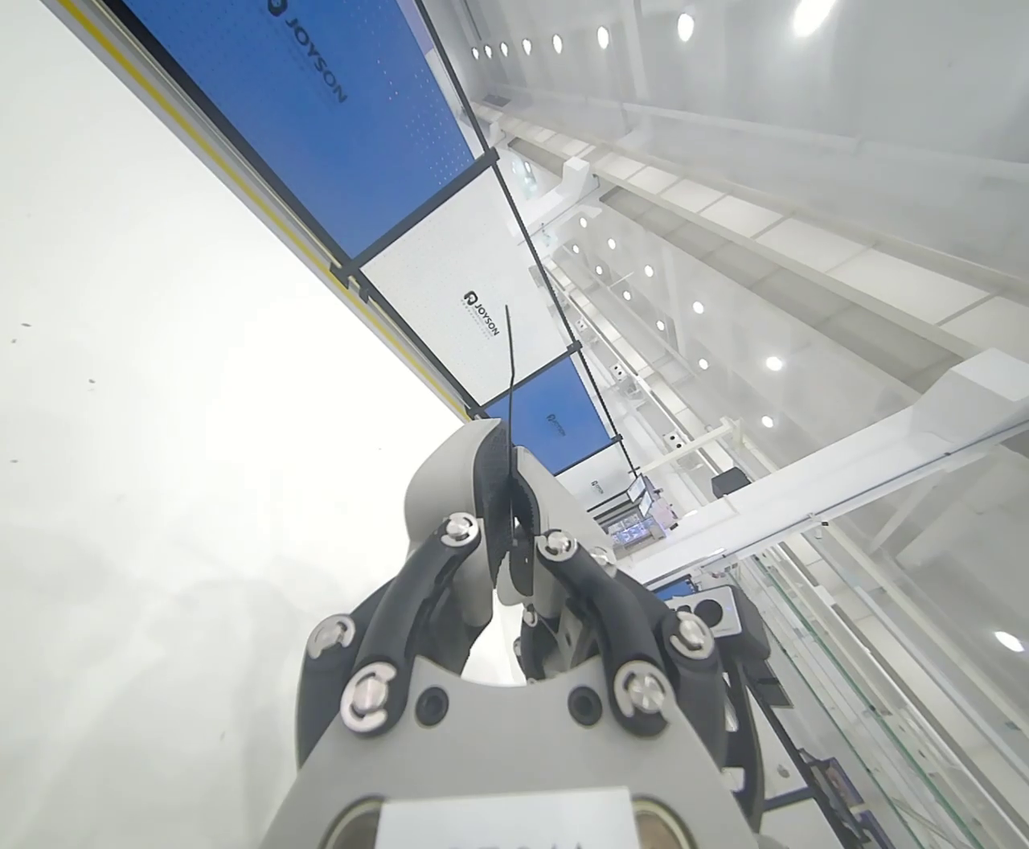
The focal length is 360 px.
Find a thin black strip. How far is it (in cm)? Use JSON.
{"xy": [484, 163], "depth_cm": 180.3}
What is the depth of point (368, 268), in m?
2.000
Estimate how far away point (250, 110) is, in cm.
149.7
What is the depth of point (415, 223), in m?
1.903
